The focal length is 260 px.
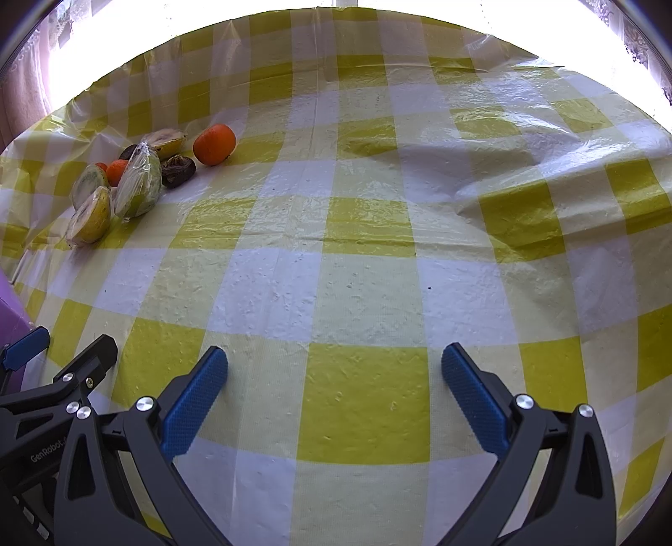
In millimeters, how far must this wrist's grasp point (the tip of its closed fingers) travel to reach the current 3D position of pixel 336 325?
18

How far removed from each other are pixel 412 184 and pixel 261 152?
149 mm

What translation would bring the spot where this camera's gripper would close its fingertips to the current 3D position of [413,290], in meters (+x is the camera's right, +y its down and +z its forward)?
(0.039, -0.030, 0.000)

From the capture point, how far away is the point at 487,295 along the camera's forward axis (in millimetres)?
126

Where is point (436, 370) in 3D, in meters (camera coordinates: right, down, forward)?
(0.044, 0.041, 0.103)

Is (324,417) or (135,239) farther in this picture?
(135,239)

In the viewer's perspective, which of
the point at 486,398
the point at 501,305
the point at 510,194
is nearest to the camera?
the point at 486,398

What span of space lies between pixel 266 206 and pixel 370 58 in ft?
0.782

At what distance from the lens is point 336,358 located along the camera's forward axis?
4.27 inches

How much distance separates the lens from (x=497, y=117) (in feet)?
0.562

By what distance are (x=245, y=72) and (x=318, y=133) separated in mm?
154

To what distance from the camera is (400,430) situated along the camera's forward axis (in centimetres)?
8.8

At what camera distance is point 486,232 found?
0.505 ft

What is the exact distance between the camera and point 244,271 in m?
0.138

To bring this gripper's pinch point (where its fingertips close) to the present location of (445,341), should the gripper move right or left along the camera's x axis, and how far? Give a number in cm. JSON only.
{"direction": "right", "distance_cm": 5.1}

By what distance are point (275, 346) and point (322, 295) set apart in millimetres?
34

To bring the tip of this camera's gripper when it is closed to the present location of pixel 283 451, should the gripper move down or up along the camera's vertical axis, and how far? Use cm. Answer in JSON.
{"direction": "down", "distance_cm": 3.2}

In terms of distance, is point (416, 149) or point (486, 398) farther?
point (416, 149)

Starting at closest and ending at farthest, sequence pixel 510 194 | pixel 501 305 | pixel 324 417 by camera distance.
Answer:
pixel 324 417 < pixel 501 305 < pixel 510 194

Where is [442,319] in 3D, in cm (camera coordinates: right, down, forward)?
(5.2, 2.1, 11.9)

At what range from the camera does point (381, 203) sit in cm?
17.3

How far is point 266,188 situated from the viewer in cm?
18.8

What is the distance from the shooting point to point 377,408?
95mm

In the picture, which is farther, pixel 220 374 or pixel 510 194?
pixel 510 194

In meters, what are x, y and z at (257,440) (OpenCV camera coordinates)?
(-0.031, 0.065, 0.086)

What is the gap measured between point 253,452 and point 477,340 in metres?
0.112

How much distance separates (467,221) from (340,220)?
0.291 ft
